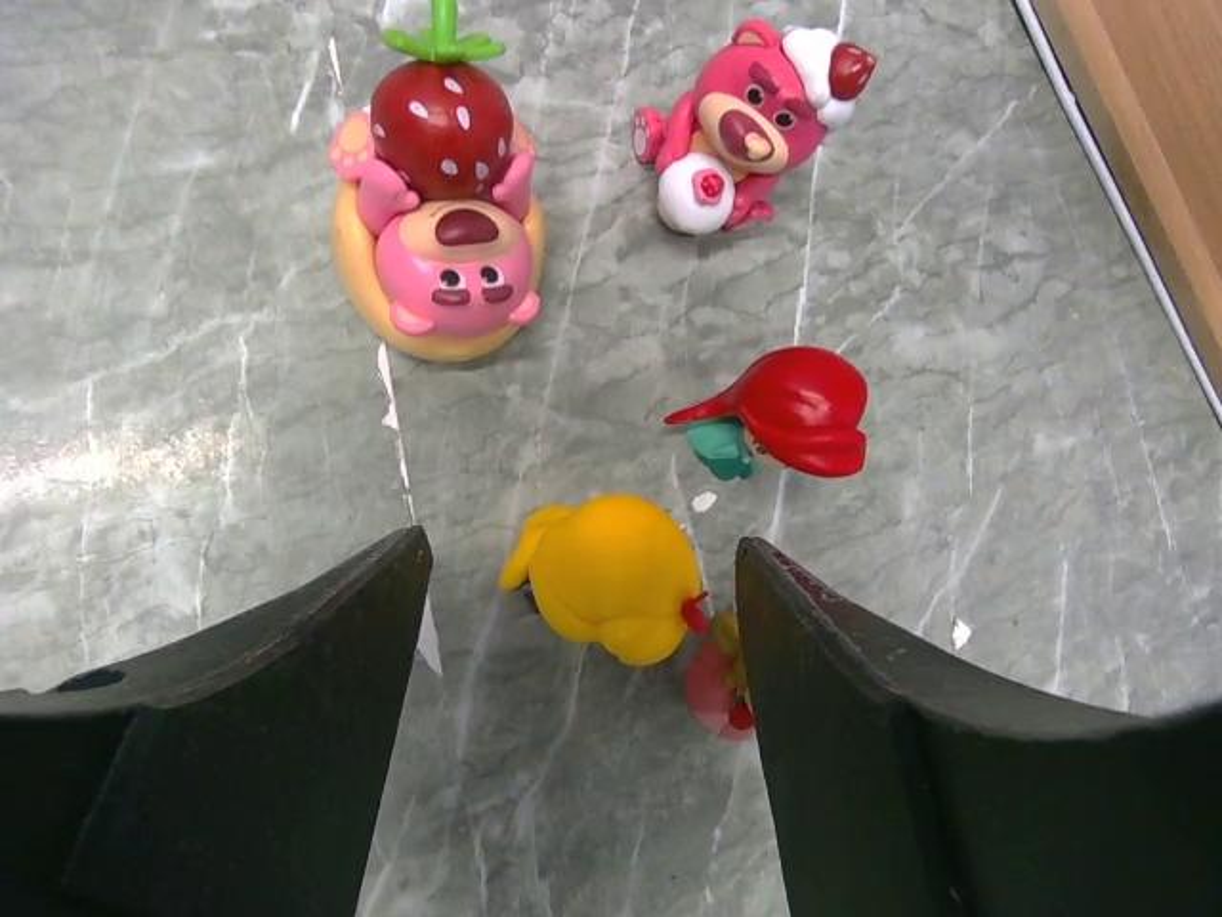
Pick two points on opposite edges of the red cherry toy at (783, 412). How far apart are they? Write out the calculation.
Actual size ≈ 5.1 cm
Endpoints: (672, 414), (863, 411)
Size in the image = sqrt((863 - 672)^2 + (414 - 411)^2) = 191 px
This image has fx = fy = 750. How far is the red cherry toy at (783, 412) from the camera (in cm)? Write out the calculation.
Distance from the camera = focal length * actual size / size in the image = 750 * 5.1 / 191 = 20.0 cm
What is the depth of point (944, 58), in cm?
28.2
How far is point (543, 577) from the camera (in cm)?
16.8
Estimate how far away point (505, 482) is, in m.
0.203
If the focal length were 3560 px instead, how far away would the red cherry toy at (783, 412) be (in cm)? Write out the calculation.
Distance from the camera = focal length * actual size / size in the image = 3560 * 5.1 / 191 = 95.1 cm
